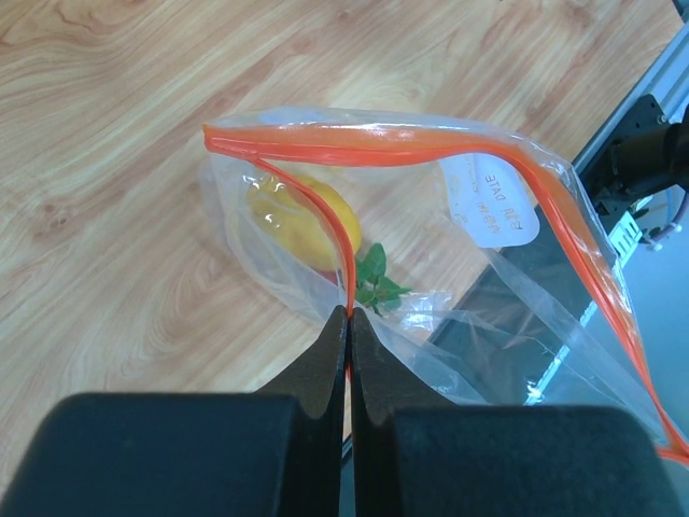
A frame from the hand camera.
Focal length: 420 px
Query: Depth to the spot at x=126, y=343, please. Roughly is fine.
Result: 11 in.
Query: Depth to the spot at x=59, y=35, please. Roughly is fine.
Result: 11 in.
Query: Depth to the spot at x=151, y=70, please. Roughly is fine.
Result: 12 in.
